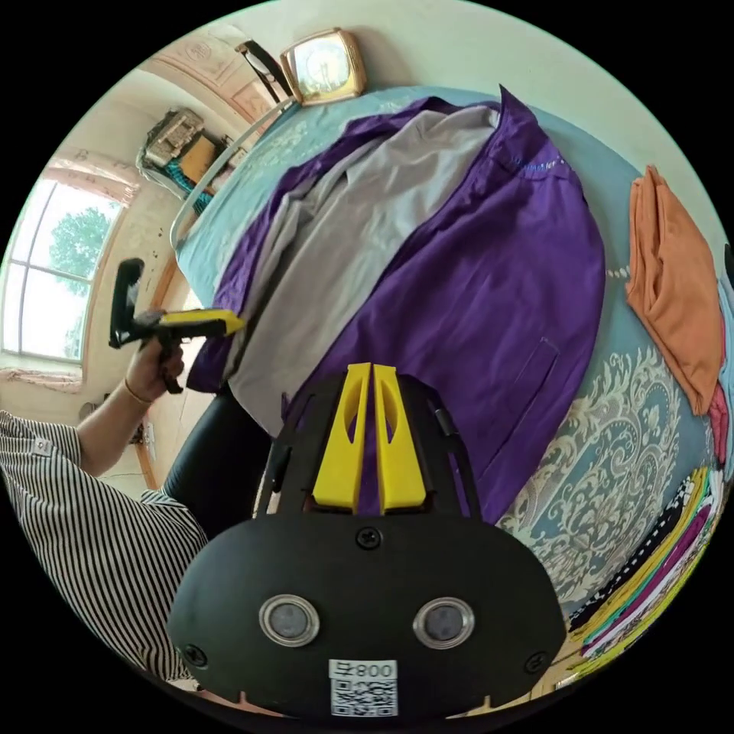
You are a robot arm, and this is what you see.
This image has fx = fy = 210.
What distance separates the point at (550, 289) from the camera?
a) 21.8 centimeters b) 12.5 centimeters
a) 21.8 centimeters
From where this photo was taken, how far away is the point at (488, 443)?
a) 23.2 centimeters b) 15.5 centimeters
a) 23.2 centimeters
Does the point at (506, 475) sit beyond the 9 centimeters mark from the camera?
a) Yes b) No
a) Yes
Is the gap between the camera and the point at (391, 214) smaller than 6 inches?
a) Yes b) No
b) No
